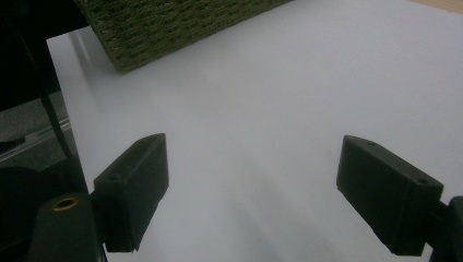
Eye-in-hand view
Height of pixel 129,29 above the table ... 0.052m
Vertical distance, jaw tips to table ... 0.094m
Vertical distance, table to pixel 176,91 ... 0.000m
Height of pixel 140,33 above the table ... 0.043m
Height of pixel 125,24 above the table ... 0.059m
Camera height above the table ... 0.185m
